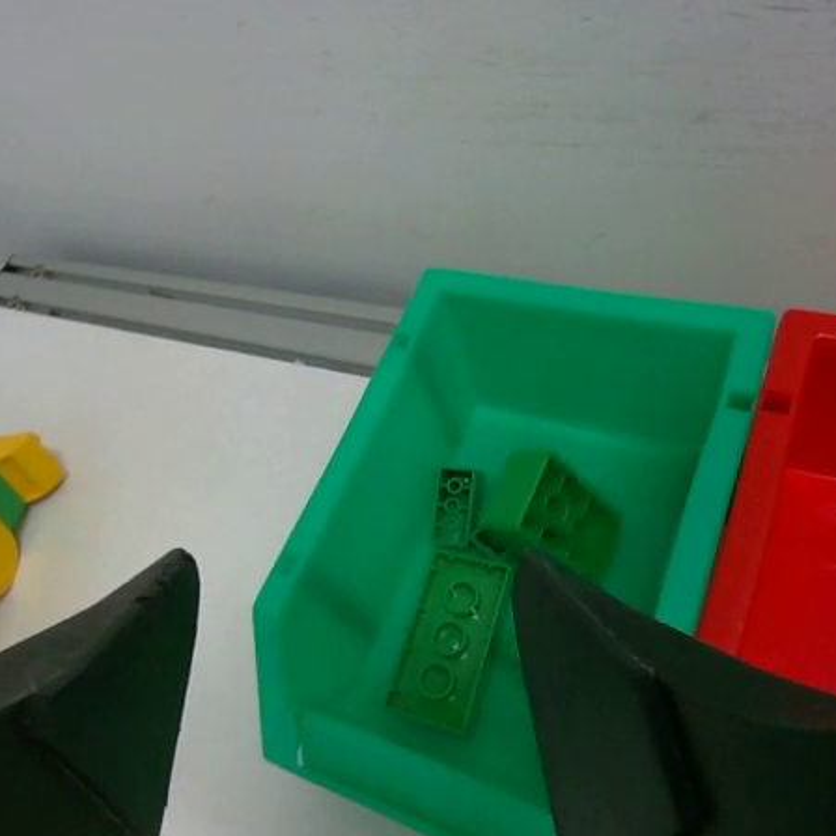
If this photo were rotated 180 degrees, would the yellow lego at [27, 465] end up left of centre? no
In image pixel coordinates, with x growing rightward, does the yellow lego at [27, 465] have a larger x value than the green lego at [465, 588]? no
